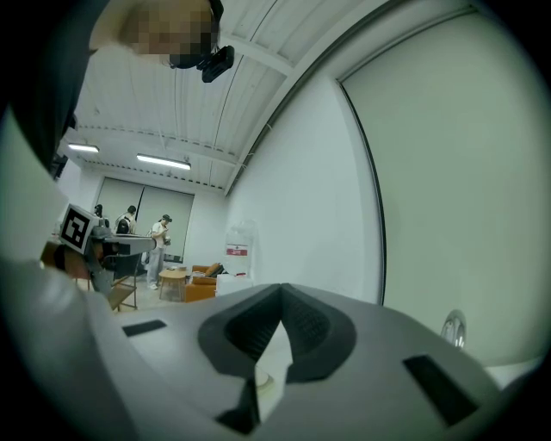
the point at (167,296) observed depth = 72.1in
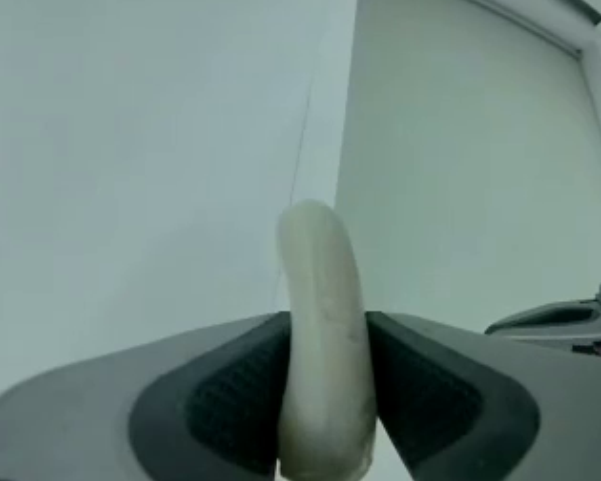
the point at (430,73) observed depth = 35.5in
